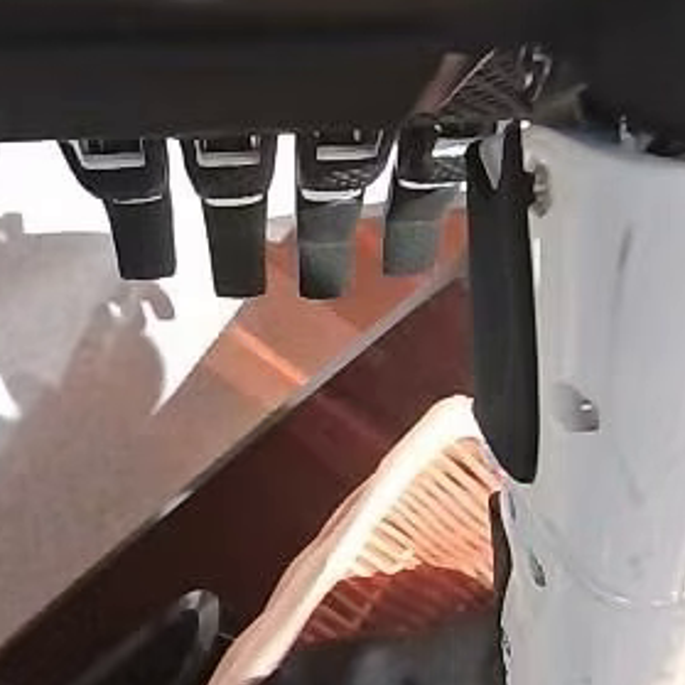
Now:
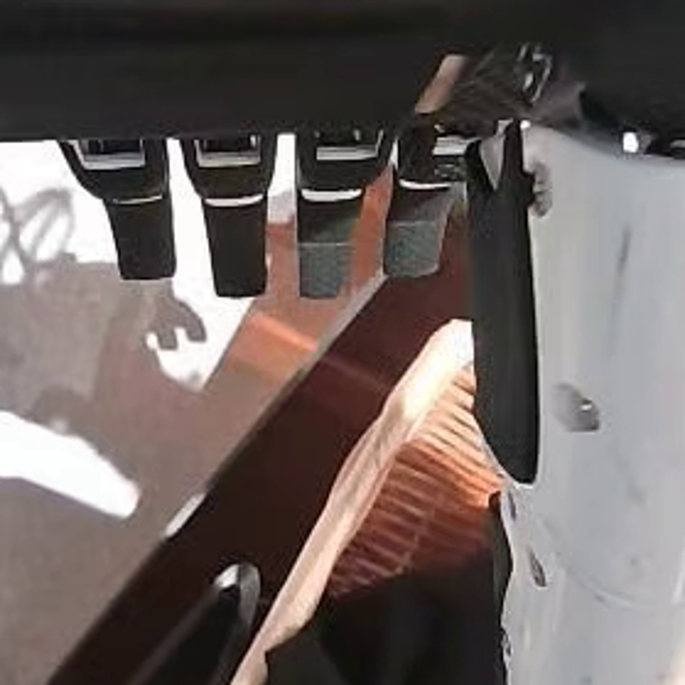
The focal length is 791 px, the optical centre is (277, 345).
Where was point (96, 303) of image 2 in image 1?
[79, 296]
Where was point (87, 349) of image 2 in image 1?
[62, 341]
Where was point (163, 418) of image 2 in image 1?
[127, 420]
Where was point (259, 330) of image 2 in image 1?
[243, 349]
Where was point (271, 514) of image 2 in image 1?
[231, 540]
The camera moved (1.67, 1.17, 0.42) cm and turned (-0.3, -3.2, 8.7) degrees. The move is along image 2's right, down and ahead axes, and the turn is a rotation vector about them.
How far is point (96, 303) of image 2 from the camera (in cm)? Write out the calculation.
Match in image 1: (79, 296)
Lens distortion: small
With the camera's turn undone = (79, 296) rotated by (0.3, 3.2, -8.7) degrees = (120, 319)
Parallax in x = 120 - 96 = 24 px
Pixels from centre = 120 - 277 = -157 px
Depth = (focal length * move right - pixels from centre * move ahead) / parallax = (791 * 1.67 - (-157) * 0.42) / 24 = (1320.97 - (-65.94)) / 24 = 1386.91 / 24 = 57.8 cm
